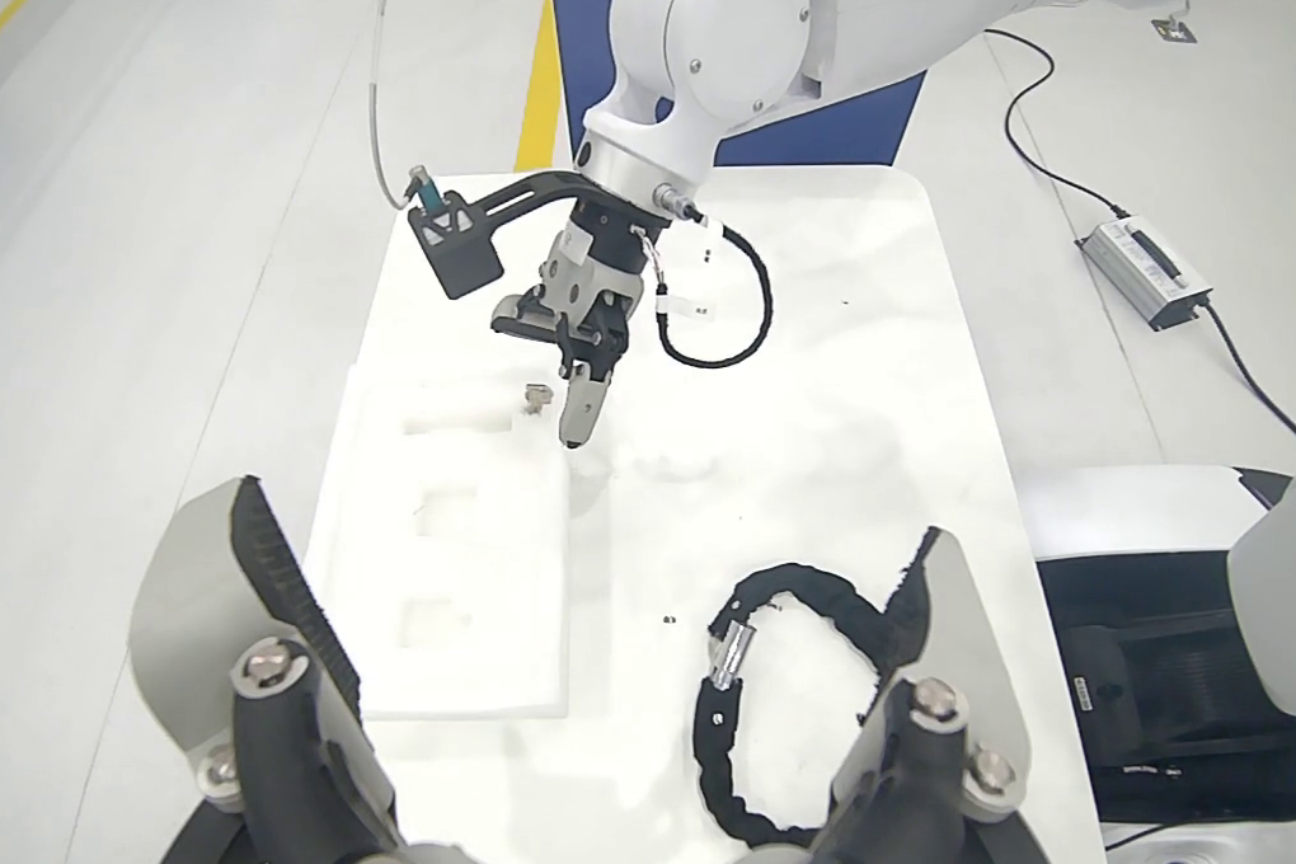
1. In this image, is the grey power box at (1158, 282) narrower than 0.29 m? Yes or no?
yes
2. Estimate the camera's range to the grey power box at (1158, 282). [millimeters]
1267 mm
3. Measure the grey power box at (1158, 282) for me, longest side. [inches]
11.1 in
